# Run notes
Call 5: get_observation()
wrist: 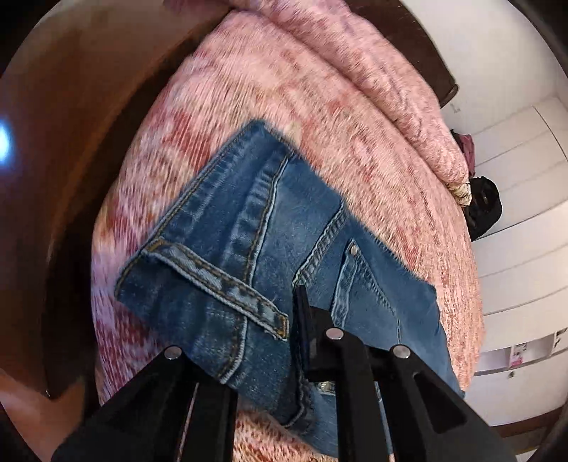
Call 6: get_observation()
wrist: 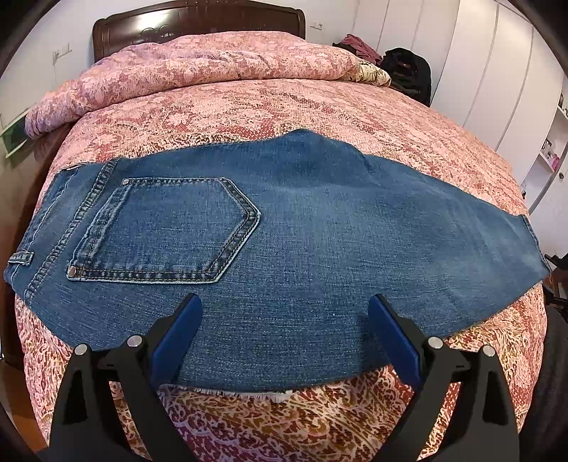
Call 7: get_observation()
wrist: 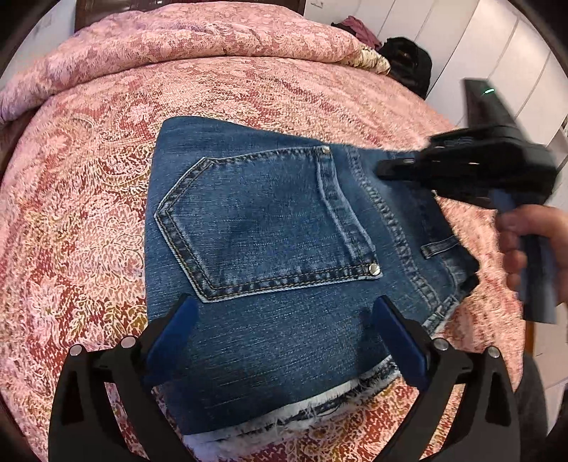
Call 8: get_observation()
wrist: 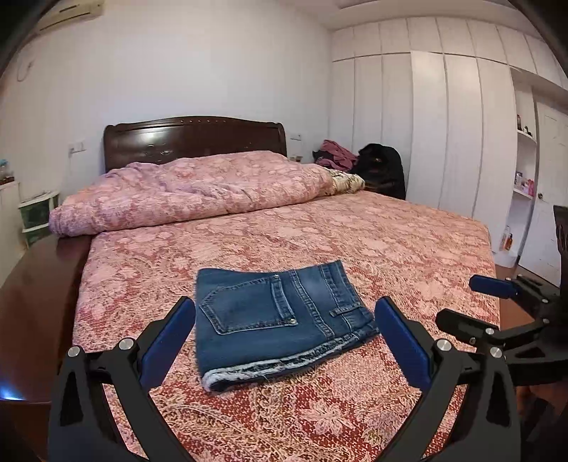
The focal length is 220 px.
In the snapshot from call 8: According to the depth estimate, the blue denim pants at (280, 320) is three hundred five millimetres from the camera.
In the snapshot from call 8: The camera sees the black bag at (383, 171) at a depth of two thousand twenty-five millimetres.
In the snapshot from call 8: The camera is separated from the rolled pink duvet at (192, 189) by nine hundred one millimetres.
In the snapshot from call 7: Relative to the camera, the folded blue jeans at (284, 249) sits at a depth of one hundred thirty millimetres.
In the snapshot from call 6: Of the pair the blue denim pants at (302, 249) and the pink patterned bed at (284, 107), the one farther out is the pink patterned bed.
